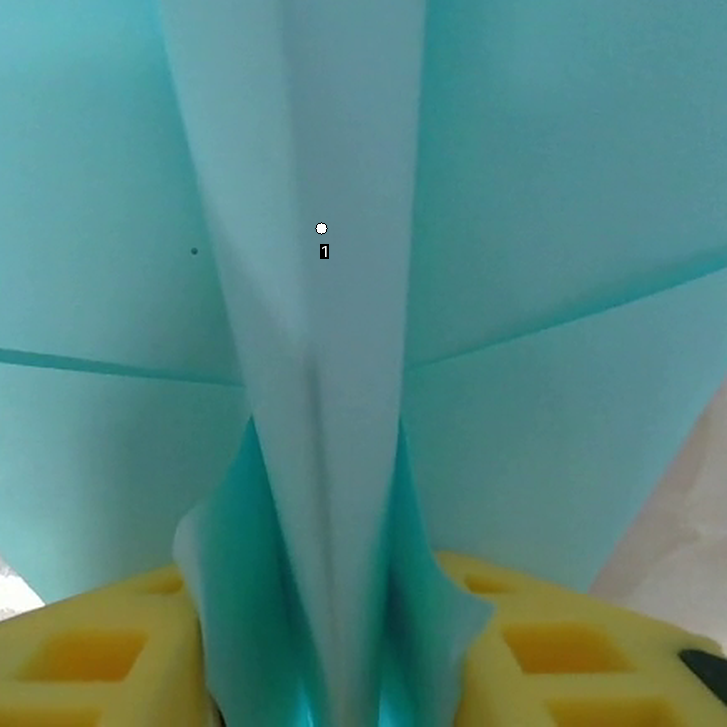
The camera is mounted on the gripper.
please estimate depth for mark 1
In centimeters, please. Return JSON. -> {"result_cm": 8.7}
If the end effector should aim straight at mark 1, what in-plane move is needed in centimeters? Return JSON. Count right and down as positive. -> {"right_cm": 0.0, "down_cm": -4.7}
